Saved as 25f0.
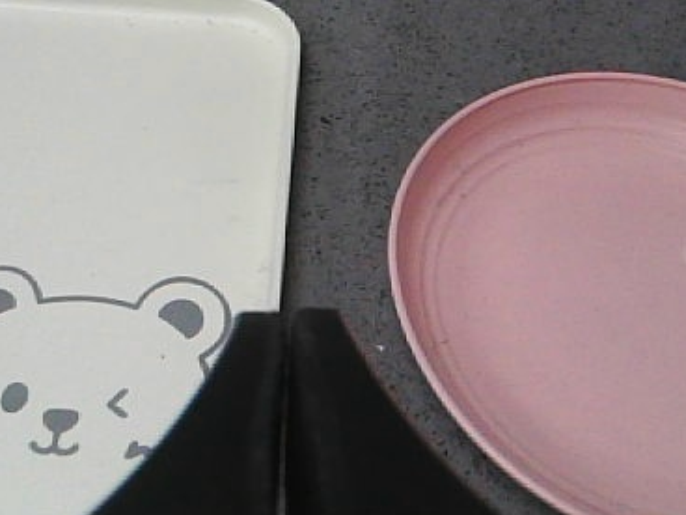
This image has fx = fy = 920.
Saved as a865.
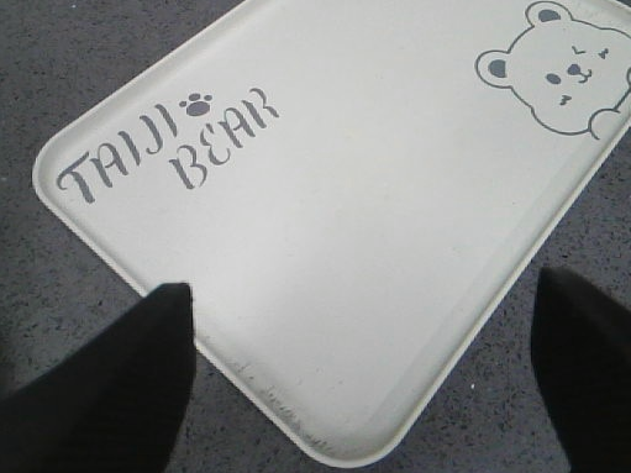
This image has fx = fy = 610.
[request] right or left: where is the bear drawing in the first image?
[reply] left
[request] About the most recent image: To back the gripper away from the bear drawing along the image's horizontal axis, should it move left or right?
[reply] left
